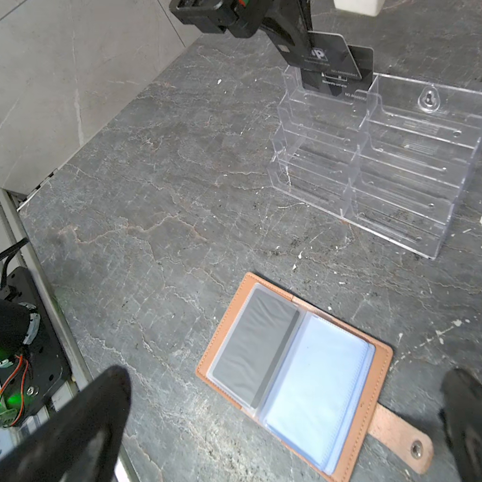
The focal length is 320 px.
| TCP correction for the tan card holder at <377, 421> | Right: 2.9 inches / down: 6.8 inches. |
| remaining stroke from the jaw tips to the tan card holder at <377, 421> | 3.5 inches. |
